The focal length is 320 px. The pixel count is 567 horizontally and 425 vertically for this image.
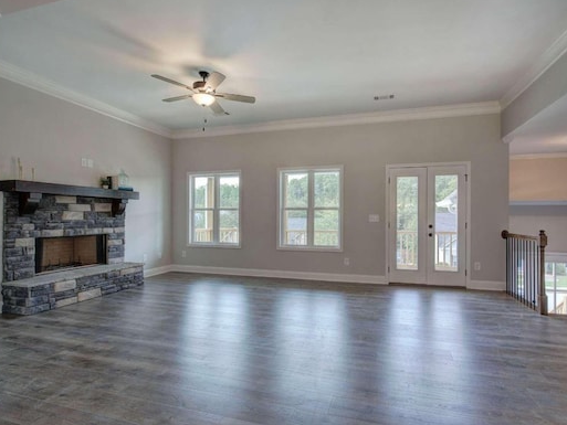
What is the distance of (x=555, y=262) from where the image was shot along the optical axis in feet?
24.4

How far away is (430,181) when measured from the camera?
5.30 m

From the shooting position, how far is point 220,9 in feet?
9.35

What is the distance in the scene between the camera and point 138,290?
5182 mm

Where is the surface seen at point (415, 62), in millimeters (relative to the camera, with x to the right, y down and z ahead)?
(1556, -1766, 3660)

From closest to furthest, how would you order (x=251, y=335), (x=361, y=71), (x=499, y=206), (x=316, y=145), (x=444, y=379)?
(x=444, y=379) → (x=251, y=335) → (x=361, y=71) → (x=499, y=206) → (x=316, y=145)

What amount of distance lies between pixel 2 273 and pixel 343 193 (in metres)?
5.00

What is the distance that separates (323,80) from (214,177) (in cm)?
340

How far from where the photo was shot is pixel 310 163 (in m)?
6.04

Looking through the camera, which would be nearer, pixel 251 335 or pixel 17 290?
pixel 251 335

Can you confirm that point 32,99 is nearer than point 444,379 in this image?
No

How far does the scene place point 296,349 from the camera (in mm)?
2808

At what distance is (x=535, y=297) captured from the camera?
160 inches

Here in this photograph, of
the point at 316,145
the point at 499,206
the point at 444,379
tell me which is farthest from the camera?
the point at 316,145

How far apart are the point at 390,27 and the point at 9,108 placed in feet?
15.3

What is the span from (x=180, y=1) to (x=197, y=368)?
3.03 meters

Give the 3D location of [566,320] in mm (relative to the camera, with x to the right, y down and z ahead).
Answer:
(3275, 1254, 3430)

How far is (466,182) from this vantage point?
5.11 metres

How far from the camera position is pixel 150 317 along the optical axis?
3.81 m

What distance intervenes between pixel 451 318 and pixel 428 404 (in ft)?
6.44

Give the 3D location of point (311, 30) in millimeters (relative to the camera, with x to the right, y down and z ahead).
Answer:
(279, -1777, 3106)

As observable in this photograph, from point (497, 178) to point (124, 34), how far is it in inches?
217

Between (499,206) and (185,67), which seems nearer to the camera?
(185,67)
